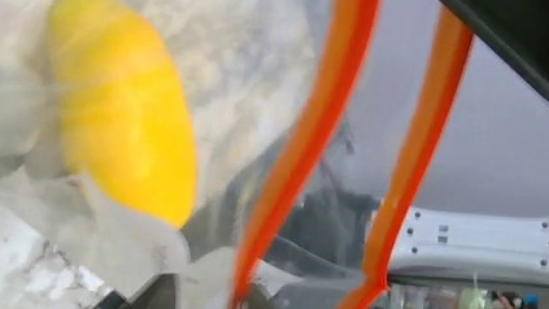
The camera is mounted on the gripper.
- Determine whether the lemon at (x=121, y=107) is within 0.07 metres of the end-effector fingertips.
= no
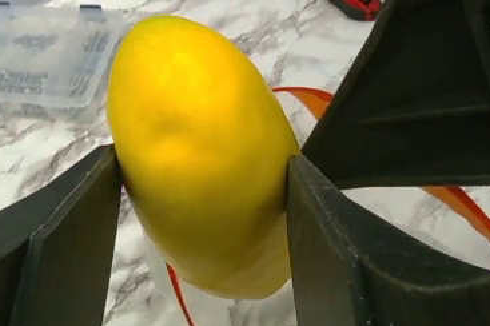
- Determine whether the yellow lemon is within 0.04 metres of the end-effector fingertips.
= yes
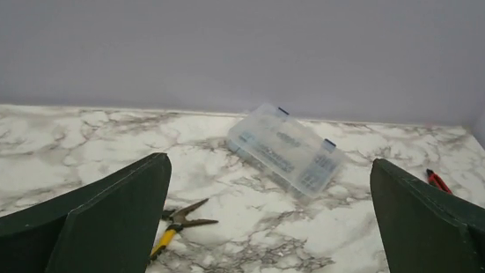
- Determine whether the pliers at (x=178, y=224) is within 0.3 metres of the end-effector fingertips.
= no
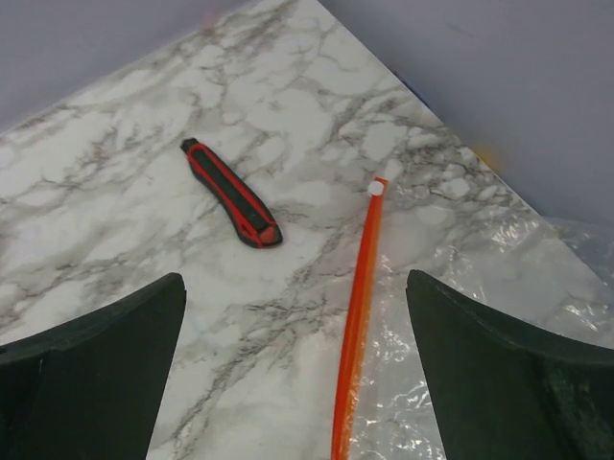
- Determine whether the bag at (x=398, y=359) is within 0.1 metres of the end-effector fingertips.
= no
